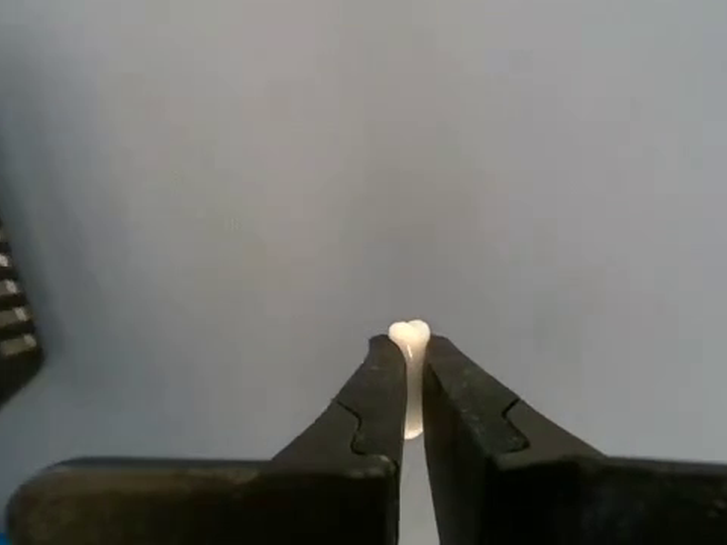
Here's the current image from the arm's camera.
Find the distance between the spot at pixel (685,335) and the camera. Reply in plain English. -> The spot at pixel (685,335) is at a depth of 12.9 cm.
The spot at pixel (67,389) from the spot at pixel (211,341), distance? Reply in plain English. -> The vector from the spot at pixel (67,389) to the spot at pixel (211,341) has a length of 4.3 cm.
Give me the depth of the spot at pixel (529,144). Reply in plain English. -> In camera coordinates, the spot at pixel (529,144) has a depth of 12.3 cm.
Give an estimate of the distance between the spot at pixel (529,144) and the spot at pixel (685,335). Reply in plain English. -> The spot at pixel (529,144) and the spot at pixel (685,335) sit about 6.4 cm from each other.
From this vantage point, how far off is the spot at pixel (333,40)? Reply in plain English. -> The spot at pixel (333,40) sits 12.0 cm from the camera.
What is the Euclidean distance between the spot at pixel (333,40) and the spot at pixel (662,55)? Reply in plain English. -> The 3D distance between the spot at pixel (333,40) and the spot at pixel (662,55) comes to 8.0 cm.
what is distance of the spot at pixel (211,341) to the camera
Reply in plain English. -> The distance from the camera to the spot at pixel (211,341) comes out to 12.8 cm.
